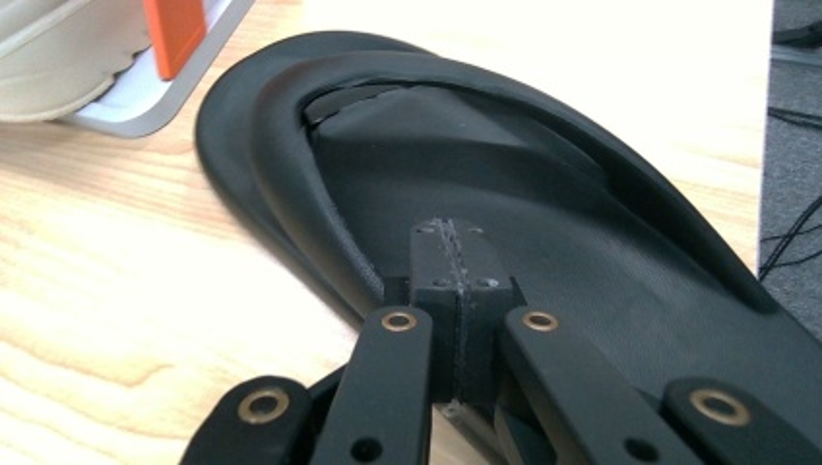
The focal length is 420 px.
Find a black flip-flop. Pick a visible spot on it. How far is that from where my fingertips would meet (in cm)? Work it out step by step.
Where the fingertips would meet: at (443, 256), depth ≈ 11.2 cm
Black flip-flop: at (367, 138), depth ≈ 19.0 cm
Ahead = object depth − fingertip depth = 19.0 − 11.2 = 7.8 cm
Right of the fingertips ≈ -2.8 cm
Down from the fingertips ≈ -4.9 cm
Total distance = √(ahead² + right² + down²) = √(7.8² + (-2.8)² + (-4.9)²) = 9.6 cm
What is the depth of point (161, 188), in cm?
20.5
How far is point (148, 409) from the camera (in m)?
0.160
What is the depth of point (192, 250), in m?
0.187
